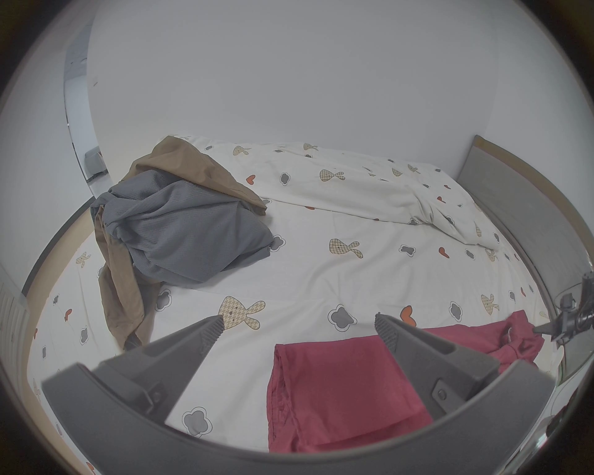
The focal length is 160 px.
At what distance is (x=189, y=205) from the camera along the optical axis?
0.22 meters

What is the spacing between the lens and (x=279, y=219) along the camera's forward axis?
43.8 cm

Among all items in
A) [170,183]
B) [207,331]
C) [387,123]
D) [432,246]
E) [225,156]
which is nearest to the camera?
[207,331]

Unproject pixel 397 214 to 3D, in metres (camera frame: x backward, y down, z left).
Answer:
(-0.452, -0.077, -0.316)

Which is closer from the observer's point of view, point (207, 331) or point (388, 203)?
point (207, 331)

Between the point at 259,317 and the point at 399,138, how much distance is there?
108.6 cm

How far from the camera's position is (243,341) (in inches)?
8.41

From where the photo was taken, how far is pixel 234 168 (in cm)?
60.3

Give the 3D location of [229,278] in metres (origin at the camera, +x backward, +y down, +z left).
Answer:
(-0.296, 0.078, 0.132)

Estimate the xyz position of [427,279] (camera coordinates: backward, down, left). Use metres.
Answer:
(-0.304, 0.096, -0.305)

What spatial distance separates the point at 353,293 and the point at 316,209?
0.28 meters

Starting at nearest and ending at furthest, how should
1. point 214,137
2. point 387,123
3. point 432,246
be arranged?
1. point 432,246
2. point 387,123
3. point 214,137

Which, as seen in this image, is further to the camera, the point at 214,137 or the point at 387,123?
the point at 214,137

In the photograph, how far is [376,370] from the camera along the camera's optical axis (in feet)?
0.54

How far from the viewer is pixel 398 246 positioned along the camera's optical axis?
0.38m

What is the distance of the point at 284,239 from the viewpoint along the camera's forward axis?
38.0cm

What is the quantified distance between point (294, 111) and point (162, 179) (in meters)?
0.78

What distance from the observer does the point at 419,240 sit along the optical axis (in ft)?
1.32

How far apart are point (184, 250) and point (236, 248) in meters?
0.09

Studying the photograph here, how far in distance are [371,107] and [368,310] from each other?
94.3 centimetres

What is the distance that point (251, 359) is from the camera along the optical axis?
0.642 feet

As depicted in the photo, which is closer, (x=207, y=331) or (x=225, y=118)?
(x=207, y=331)

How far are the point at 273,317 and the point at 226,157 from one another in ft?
2.21
